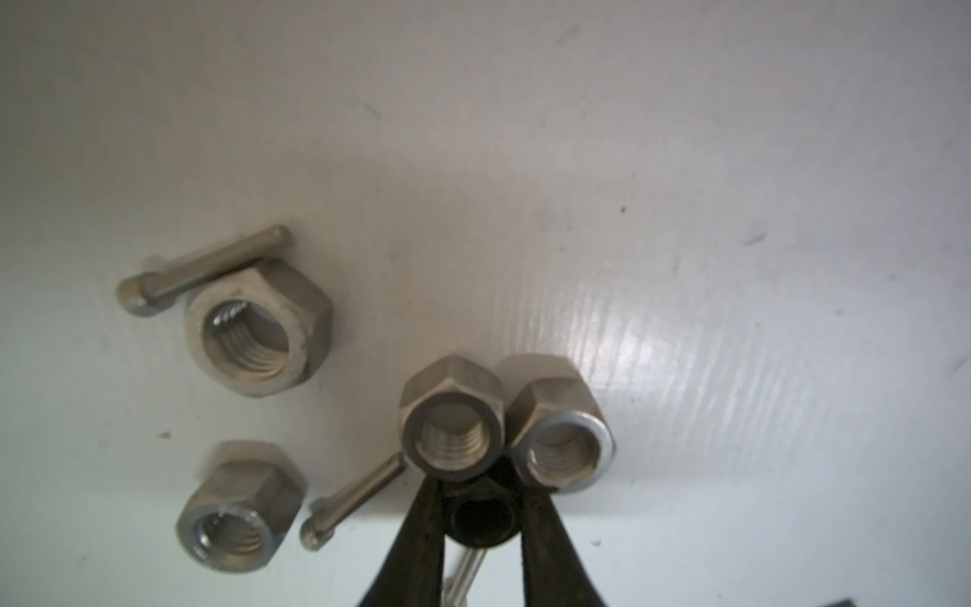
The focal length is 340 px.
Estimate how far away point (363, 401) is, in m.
0.086
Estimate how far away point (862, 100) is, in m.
0.067
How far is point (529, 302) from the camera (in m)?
0.079
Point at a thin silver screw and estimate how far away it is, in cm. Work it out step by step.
Location: (146, 294)
Endpoints: (119, 303), (292, 242)
Size in pixels = sqrt((292 - 119)**2 + (303 - 242)**2) = 183 px
Physical size ~ 3.6 cm
Depth = focal length * physical size / size in pixels = 340 * 3.6 / 183 = 6.7 cm
